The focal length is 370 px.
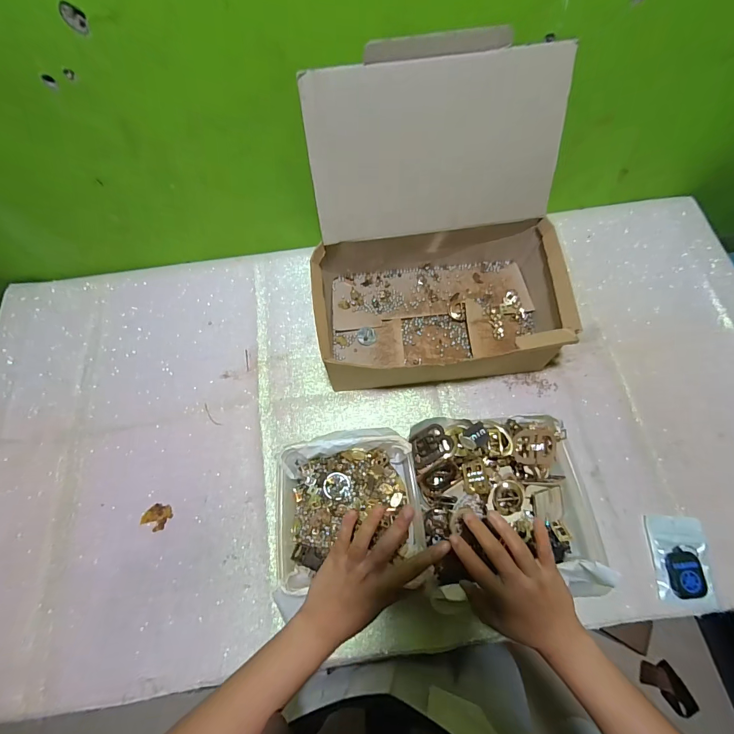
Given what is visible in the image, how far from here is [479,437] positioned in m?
0.433

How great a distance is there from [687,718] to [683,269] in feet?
3.564

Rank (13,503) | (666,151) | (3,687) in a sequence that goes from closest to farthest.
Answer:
(3,687)
(13,503)
(666,151)

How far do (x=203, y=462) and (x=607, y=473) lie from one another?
21.60 inches

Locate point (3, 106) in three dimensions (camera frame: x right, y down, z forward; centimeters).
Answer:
(-39.7, -28.4, 40.6)

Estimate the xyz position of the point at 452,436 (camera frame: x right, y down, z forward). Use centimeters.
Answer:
(10.0, 8.2, 43.9)

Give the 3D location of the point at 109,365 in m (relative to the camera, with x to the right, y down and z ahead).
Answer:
(-0.393, -0.003, 0.568)

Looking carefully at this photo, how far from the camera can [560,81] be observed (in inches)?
16.89

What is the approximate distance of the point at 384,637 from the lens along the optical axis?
17.09 inches

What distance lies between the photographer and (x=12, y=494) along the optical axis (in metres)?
0.498

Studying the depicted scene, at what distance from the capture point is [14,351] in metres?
0.582

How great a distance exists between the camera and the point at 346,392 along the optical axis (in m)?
0.553

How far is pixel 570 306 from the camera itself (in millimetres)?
471

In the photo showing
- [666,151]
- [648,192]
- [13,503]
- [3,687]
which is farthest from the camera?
[648,192]

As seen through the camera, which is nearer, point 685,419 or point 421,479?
point 421,479

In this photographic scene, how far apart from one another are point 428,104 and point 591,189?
1.134ft

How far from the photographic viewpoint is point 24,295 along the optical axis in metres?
0.615

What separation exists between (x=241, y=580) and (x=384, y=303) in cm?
43.1

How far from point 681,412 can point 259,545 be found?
60.2cm

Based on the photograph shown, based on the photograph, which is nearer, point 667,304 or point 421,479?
point 421,479

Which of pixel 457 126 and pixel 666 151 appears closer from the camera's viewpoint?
pixel 457 126

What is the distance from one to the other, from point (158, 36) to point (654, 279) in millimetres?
725

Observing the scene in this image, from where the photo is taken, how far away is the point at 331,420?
0.536 meters
